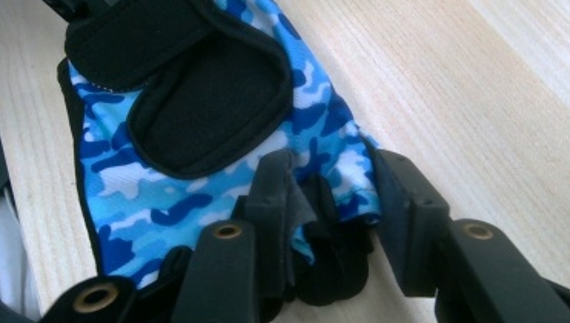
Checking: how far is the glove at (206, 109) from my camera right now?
91 mm

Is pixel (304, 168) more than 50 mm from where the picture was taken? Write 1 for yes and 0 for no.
1

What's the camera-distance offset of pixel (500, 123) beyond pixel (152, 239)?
29 mm

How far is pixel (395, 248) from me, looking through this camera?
73 mm

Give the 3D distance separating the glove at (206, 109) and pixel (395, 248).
59 mm

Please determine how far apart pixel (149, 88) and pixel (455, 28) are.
116 mm

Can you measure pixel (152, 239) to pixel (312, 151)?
46 mm

